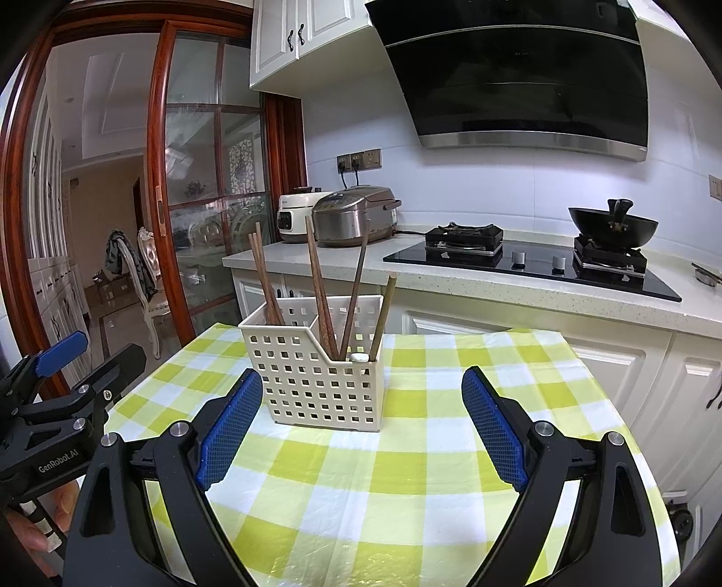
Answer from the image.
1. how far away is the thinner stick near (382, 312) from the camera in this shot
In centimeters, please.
20.3 cm.
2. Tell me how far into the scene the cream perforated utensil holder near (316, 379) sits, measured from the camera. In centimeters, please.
28.7 cm.
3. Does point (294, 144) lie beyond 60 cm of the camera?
Yes.
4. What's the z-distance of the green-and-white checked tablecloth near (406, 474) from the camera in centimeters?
24.7 cm.
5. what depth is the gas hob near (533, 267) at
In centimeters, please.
56.6 cm.
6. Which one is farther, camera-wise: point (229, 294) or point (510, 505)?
Point (229, 294).
